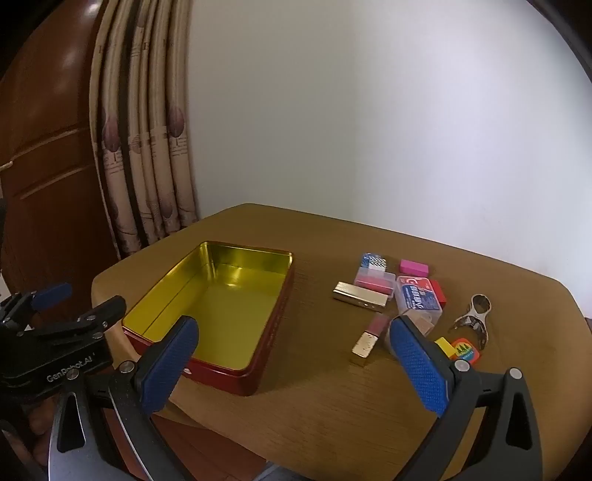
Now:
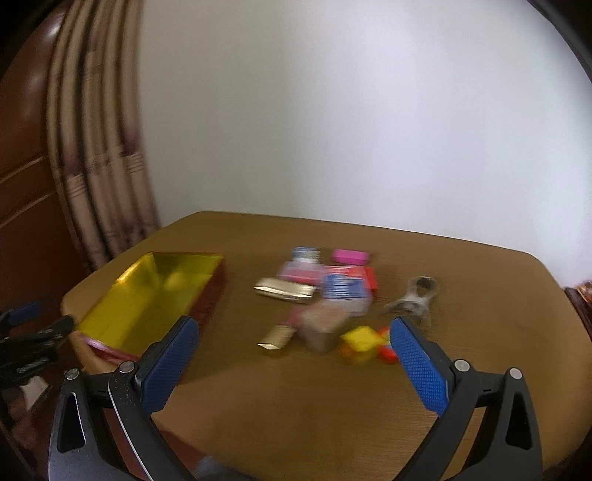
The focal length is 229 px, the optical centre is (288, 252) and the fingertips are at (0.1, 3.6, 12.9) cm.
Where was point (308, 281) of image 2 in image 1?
[381, 289]
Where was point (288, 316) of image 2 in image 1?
[368, 324]
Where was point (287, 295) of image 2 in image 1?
[365, 302]
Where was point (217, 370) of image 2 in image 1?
[300, 377]
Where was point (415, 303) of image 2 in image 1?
[476, 319]
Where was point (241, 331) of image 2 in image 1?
[322, 337]
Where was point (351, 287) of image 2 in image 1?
[425, 299]
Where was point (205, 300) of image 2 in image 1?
[281, 301]
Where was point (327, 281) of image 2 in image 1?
[405, 291]
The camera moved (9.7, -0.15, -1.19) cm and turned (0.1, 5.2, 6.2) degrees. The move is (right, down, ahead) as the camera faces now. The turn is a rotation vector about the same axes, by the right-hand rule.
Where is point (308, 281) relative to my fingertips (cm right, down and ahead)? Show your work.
Same point in image 1: (381, 289)
Lens distortion: too large to triangulate
Estimated depth ≈ 37.2 cm
Right of the camera = (x - centre x) × depth / focal length = (308 - 288) × 37.2 / 229 = 3.2 cm
Down from the camera = (y - centre y) × depth / focal length = (281 - 252) × 37.2 / 229 = 4.7 cm
From the fingertips = (right, down, depth) - fingertips = (3.2, 4.7, 37.2) - (0.1, 3.6, 12.9) = (3.1, 1.1, 24.3) cm
Between the fingers? no
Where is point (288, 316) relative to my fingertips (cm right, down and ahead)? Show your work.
Same point in image 1: (368, 324)
Lens distortion: too large to triangulate
Estimated depth ≈ 33.0 cm
Right of the camera ≈ 0.0 cm
Down from the camera ≈ 9.5 cm
From the fingertips = (right, down, depth) - fingertips = (0.0, 9.5, 33.0) - (0.1, 3.6, 12.9) = (-0.1, 5.9, 20.1) cm
Between the fingers? no
